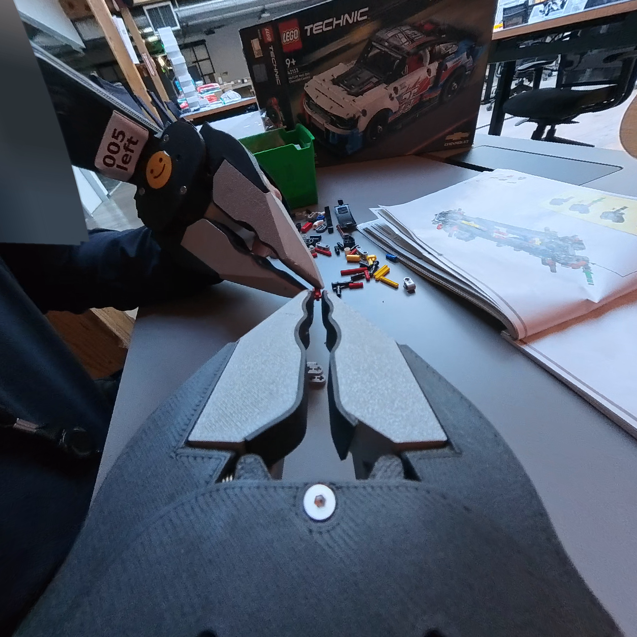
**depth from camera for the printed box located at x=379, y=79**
53.2 centimeters

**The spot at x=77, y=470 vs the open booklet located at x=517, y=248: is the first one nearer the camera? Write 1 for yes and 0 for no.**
1

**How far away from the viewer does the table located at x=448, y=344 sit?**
21.8 centimeters

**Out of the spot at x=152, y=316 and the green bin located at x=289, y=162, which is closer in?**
The spot at x=152, y=316

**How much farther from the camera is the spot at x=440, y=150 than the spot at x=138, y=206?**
39.0 centimeters

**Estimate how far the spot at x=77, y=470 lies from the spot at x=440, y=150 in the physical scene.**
77.6 centimeters

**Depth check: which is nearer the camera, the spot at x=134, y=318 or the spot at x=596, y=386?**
The spot at x=596, y=386

